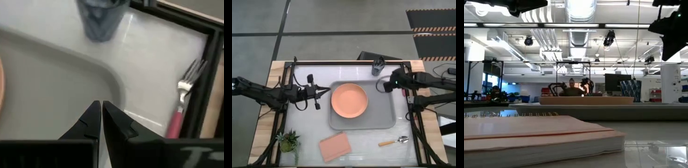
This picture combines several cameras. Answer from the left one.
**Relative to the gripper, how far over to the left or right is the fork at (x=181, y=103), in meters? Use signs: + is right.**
+0.147

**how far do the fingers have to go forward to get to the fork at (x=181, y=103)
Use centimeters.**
13.6

